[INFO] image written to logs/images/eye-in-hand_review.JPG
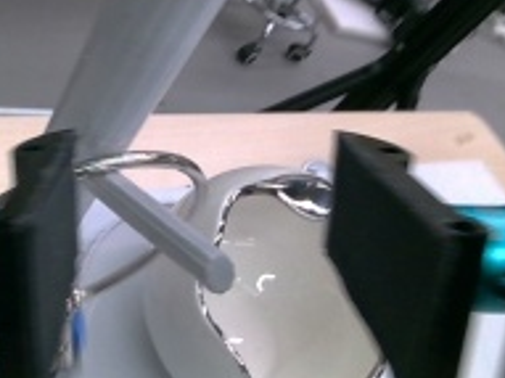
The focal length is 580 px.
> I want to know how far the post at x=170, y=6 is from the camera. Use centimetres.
~10.0 cm
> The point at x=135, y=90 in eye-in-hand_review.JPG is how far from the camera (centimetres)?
~11.4 cm
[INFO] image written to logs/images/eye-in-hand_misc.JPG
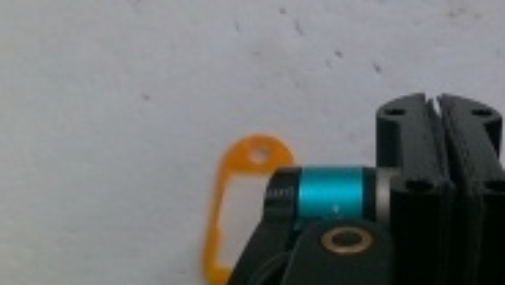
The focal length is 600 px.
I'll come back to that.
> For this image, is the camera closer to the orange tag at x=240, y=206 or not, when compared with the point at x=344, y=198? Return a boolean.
False
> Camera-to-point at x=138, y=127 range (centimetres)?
~19.1 cm
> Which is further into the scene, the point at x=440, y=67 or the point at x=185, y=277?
The point at x=440, y=67
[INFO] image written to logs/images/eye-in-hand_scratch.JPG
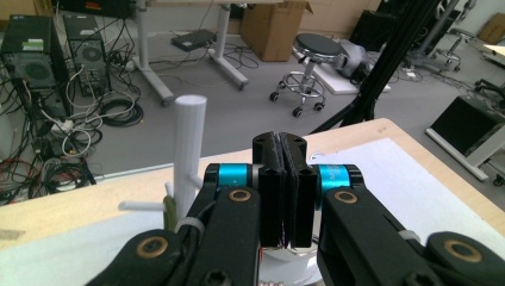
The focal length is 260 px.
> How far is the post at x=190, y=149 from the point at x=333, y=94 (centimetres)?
~211.8 cm
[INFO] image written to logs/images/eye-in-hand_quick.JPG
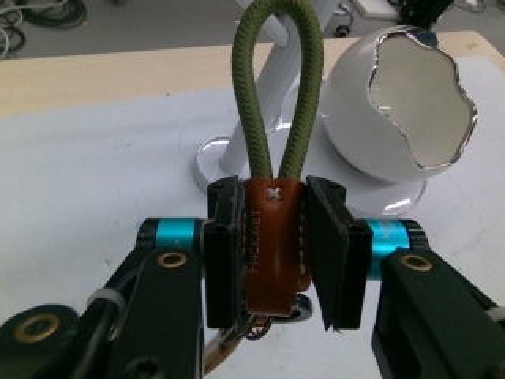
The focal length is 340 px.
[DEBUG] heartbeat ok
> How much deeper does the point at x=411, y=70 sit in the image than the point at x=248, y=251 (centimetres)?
~22.5 cm
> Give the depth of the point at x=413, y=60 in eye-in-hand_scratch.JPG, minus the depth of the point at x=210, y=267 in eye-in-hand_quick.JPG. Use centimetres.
298.0 cm
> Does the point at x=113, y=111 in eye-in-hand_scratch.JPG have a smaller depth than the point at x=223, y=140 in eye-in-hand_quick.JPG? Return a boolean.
False
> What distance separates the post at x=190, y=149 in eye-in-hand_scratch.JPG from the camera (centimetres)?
~18.7 cm
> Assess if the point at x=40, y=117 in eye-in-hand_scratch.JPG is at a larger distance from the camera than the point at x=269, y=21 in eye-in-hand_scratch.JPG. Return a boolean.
False
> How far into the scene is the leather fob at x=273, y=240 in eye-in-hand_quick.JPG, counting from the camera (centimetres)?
~10.0 cm
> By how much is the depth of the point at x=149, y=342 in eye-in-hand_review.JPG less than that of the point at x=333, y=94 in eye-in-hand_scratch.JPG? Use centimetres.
182.0 cm
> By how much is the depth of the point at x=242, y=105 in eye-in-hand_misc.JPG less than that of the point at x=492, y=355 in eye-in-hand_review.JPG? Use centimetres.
30.2 cm
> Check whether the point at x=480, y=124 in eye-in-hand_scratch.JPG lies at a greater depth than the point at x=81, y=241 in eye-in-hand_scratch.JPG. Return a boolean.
True
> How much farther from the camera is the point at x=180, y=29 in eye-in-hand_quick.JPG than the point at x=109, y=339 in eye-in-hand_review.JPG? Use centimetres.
106.6 cm
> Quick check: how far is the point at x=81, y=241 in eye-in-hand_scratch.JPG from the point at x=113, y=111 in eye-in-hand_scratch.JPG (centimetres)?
~124.7 cm
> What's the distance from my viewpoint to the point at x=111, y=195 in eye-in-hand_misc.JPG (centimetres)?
~18.1 cm
